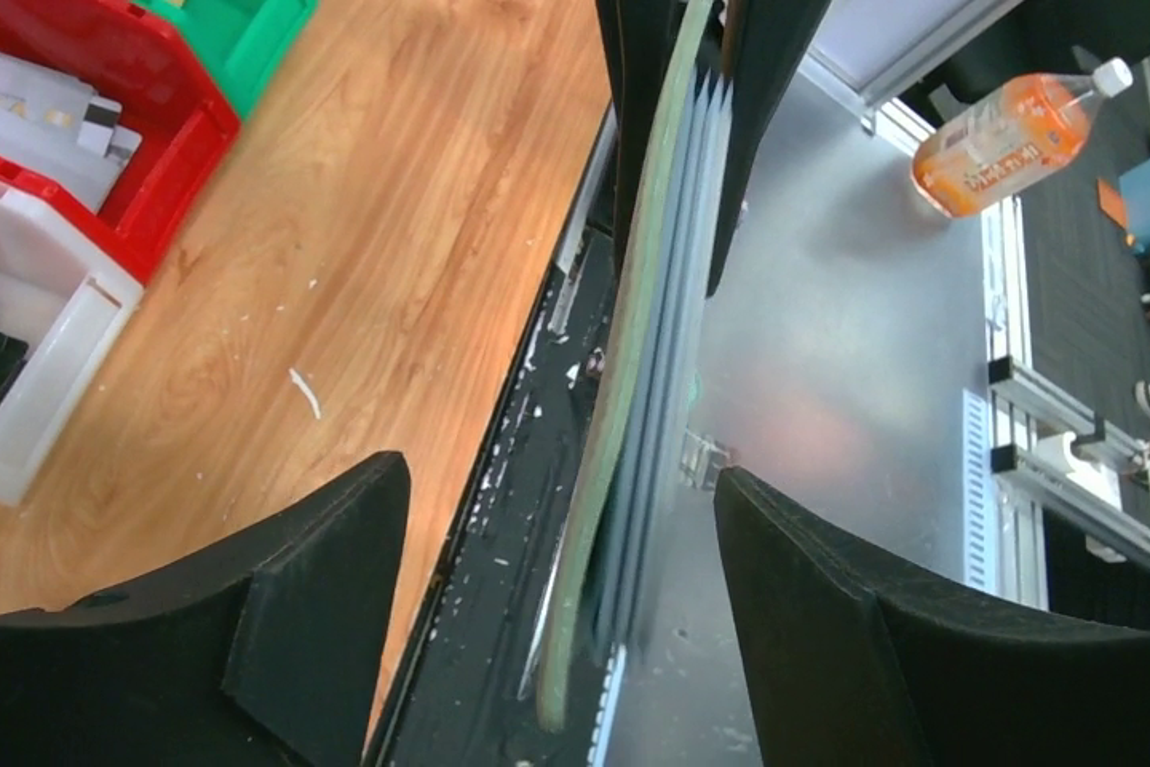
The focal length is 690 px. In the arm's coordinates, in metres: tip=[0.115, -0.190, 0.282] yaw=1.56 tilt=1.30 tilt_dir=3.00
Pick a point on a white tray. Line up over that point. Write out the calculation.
White tray: at (47, 360)
Where the gripper would land: (556, 476)
Error right in the picture ~ -0.154 m
Error up in the picture ~ 0.088 m
Picture right, in the arm's axes = (cos(yaw), sin(yaw)) = (cos(1.56), sin(1.56)) = (0.011, 1.000)
Picture up, in the arm's axes = (-sin(yaw), cos(yaw)) = (-1.000, 0.011)
Move = error right * picture right + error up * picture up = -0.154 * (0.011, 1.000) + 0.088 * (-1.000, 0.011) = (-0.090, -0.153) m
Target = tip + move = (0.115, -0.190) + (-0.090, -0.153) = (0.025, -0.343) m
Distance to move = sqrt((-0.090)**2 + (-0.153)**2) = 0.178 m
Lined up before the move (within 0.02 m)? 0.178 >= 0.02, so no
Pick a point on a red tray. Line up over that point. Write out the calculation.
Red tray: at (190, 96)
Where the gripper would land: (556, 476)
Error right in the picture ~ -0.129 m
Error up in the picture ~ 0.254 m
Picture right, in the arm's axes = (cos(yaw), sin(yaw)) = (cos(1.56), sin(1.56)) = (0.011, 1.000)
Picture up, in the arm's axes = (-sin(yaw), cos(yaw)) = (-1.000, 0.011)
Move = error right * picture right + error up * picture up = -0.129 * (0.011, 1.000) + 0.254 * (-1.000, 0.011) = (-0.255, -0.126) m
Target = tip + move = (0.115, -0.190) + (-0.255, -0.126) = (-0.140, -0.316) m
Distance to move = sqrt((-0.255)**2 + (-0.126)**2) = 0.284 m
Lined up before the move (within 0.02 m)? 0.284 >= 0.02, so no
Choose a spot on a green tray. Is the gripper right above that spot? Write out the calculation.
Green tray: at (246, 34)
Where the gripper would land: (556, 476)
Error right in the picture ~ -0.109 m
Error up in the picture ~ 0.307 m
Picture right, in the arm's axes = (cos(yaw), sin(yaw)) = (cos(1.56), sin(1.56)) = (0.011, 1.000)
Picture up, in the arm's axes = (-sin(yaw), cos(yaw)) = (-1.000, 0.011)
Move = error right * picture right + error up * picture up = -0.109 * (0.011, 1.000) + 0.307 * (-1.000, 0.011) = (-0.308, -0.106) m
Target = tip + move = (0.115, -0.190) + (-0.308, -0.106) = (-0.193, -0.296) m
Distance to move = sqrt((-0.308)**2 + (-0.106)**2) = 0.326 m
Lined up (within 0.02 m)? 0.326 >= 0.02, so no
